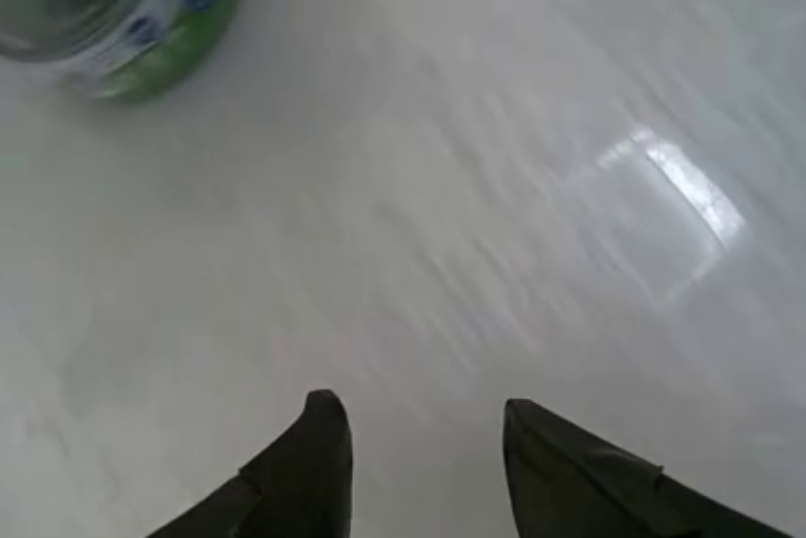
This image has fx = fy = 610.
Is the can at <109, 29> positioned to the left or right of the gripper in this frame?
Left, no doubt.

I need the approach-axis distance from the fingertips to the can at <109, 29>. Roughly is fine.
About 10 centimeters.

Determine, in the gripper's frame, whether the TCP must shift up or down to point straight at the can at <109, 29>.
Move the gripper up.

